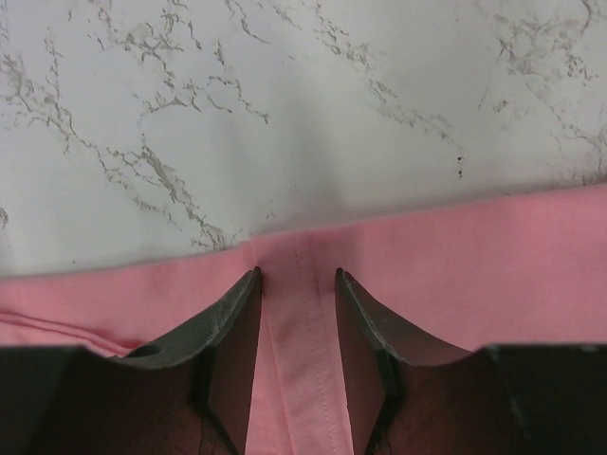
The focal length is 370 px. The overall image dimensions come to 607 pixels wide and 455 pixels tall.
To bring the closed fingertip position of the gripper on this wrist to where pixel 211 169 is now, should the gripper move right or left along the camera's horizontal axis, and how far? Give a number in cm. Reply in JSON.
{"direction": "left", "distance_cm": 3.7}

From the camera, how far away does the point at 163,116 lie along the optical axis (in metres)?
0.16

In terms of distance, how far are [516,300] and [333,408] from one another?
88 millimetres

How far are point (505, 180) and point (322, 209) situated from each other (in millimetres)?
78

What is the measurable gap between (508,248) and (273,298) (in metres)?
0.10

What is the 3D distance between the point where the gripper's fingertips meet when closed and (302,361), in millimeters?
36

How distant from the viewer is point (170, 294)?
0.16 m

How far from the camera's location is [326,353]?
155mm

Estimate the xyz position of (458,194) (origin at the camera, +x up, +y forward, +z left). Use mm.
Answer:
(14, 158, -67)

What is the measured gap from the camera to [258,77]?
158mm

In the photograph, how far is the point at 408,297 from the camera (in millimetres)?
153

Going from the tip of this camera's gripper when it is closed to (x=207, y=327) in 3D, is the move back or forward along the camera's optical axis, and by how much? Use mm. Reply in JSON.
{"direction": "back", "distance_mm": 59}

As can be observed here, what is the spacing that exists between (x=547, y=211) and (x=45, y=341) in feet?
0.72

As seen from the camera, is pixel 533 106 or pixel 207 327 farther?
pixel 533 106

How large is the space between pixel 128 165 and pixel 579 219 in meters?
0.19

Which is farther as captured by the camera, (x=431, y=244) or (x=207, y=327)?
(x=431, y=244)

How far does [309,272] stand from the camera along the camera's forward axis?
0.503ft

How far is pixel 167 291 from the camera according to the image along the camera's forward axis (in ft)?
0.53

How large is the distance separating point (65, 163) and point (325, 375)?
0.482ft

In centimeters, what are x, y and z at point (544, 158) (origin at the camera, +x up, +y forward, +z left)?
(2.9, 15.5, -10.3)

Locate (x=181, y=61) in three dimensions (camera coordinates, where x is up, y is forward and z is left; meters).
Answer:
(0.072, 0.159, 0.052)

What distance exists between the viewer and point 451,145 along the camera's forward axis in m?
0.16

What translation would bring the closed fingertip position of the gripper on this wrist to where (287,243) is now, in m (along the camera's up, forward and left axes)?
(0.015, 0.004, 0.004)

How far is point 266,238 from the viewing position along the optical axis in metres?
0.15
